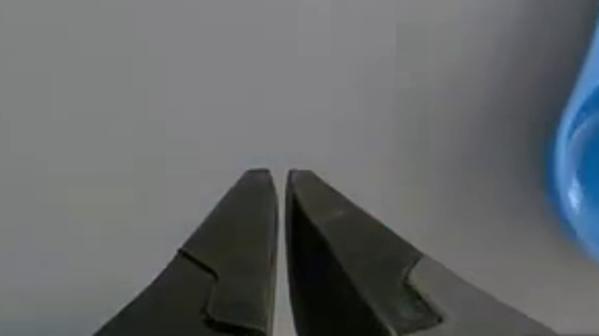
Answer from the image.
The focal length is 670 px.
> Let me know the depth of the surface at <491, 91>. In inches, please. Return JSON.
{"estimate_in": 8.3}
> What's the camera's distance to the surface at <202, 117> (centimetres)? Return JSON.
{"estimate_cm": 21.4}
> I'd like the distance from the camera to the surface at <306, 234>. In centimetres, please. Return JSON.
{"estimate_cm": 8.7}
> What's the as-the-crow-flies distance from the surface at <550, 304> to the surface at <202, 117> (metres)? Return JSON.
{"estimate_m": 0.123}
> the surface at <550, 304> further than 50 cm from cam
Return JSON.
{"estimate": false}
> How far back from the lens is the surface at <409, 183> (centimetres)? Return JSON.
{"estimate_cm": 21.6}
